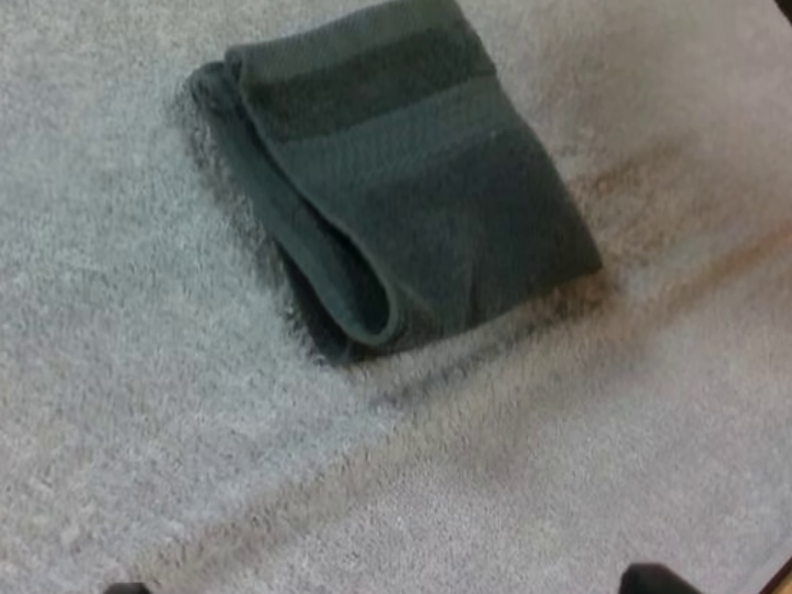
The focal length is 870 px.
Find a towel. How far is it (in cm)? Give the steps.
Pixel: (416, 211)
Edges: (323, 26), (471, 326)
Span in pixels = sqrt((471 - 323)**2 + (326 - 26)**2) = 335 px
Actual span ~ 13.9 cm
Depth = focal length * actual span / span in pixels = 870 * 13.9 / 335 = 36.1 cm
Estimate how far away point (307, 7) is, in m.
0.373
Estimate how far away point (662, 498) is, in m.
0.365
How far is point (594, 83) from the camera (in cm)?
44.2
